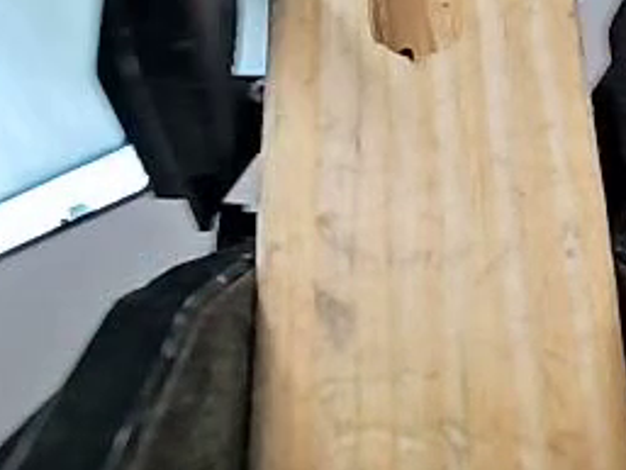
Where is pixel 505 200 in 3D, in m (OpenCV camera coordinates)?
(0.022, -0.004, 0.081)

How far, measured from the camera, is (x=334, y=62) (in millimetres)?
94

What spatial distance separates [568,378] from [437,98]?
0.037 meters

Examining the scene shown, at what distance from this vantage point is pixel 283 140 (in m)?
0.091

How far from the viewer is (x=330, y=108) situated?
0.091m

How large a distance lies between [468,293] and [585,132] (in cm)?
2.5

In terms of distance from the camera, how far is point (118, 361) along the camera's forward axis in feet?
0.223

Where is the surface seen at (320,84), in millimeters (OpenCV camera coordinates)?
(1, -19, 93)

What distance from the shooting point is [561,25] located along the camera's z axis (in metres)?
0.089

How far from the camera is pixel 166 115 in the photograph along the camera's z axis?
0.102m

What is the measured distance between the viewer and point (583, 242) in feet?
0.255

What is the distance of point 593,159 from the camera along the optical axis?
82 millimetres

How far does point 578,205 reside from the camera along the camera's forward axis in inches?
3.13

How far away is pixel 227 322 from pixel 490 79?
0.042 meters

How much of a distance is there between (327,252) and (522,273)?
0.022 meters

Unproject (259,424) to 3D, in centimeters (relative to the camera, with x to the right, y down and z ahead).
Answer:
(-0.5, 2.0, 7.8)

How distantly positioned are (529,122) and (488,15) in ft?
0.054

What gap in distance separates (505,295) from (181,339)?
33mm
